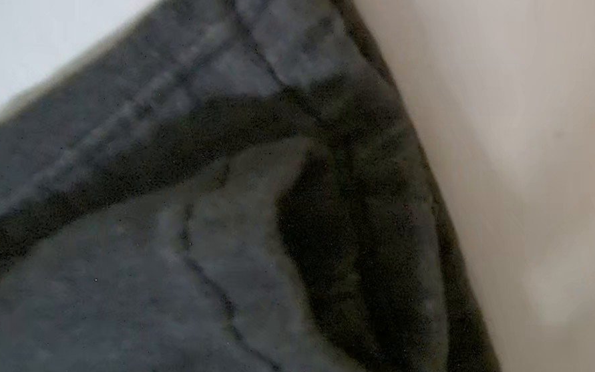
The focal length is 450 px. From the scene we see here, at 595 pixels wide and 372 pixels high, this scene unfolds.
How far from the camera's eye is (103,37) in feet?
0.324

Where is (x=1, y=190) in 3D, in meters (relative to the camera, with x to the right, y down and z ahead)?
(-0.055, 0.001, 0.108)

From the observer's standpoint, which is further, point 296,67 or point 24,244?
point 24,244

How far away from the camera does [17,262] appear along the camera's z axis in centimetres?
10.9

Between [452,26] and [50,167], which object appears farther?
[50,167]

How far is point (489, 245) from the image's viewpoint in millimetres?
78

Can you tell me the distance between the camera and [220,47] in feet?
0.269

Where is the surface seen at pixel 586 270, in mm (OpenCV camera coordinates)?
(52, 15, 72)

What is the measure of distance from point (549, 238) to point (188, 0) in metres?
0.074

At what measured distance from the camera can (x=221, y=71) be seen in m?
0.083

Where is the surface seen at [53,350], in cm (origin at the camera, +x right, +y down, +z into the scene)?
(-4.5, 3.0, 10.6)

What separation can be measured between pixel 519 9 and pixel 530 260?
0.042 m

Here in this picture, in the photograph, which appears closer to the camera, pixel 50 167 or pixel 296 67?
pixel 296 67

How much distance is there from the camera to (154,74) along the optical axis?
0.089 meters

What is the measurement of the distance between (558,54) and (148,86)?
0.233 ft

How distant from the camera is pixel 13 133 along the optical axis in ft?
0.346

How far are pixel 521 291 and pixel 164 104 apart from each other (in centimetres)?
7.3

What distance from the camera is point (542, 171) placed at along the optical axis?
7.1 cm

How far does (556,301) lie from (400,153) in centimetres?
4.0

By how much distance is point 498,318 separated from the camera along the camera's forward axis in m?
0.082
